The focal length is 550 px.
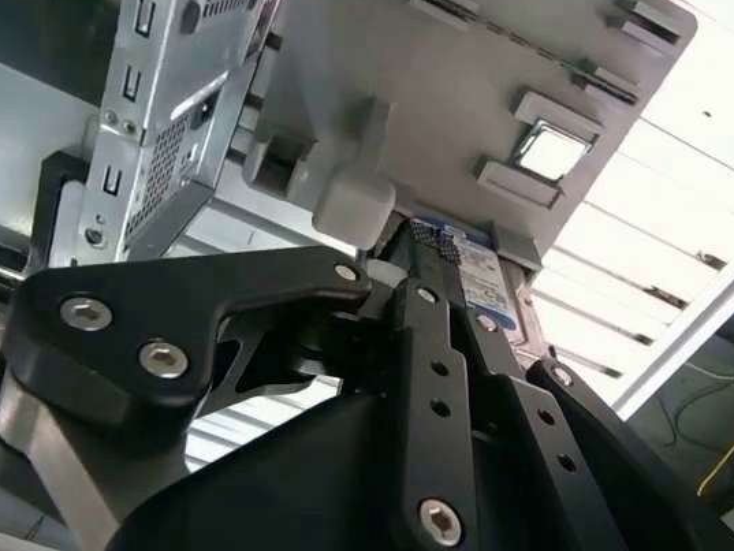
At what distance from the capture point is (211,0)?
197 millimetres

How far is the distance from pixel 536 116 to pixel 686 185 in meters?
0.12

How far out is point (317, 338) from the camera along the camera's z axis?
0.367ft

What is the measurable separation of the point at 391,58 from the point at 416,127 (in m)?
0.04

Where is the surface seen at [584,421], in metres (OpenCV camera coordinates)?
(0.043, 0.029, 0.105)

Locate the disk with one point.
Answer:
[469,264]

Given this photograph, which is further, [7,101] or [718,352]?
[718,352]

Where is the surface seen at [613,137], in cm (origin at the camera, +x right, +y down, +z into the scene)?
(15.6, -8.7, 33.8)

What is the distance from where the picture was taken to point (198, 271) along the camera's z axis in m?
0.09

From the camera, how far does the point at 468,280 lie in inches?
11.98

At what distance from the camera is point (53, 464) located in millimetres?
70

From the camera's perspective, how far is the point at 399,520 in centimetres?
6.0

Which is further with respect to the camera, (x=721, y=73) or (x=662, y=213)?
(x=662, y=213)

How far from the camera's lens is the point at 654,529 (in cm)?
8.7

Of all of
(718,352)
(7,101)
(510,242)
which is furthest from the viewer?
(718,352)

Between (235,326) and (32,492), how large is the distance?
0.126ft

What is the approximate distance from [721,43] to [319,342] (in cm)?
33.5

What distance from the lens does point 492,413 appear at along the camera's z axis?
99 mm
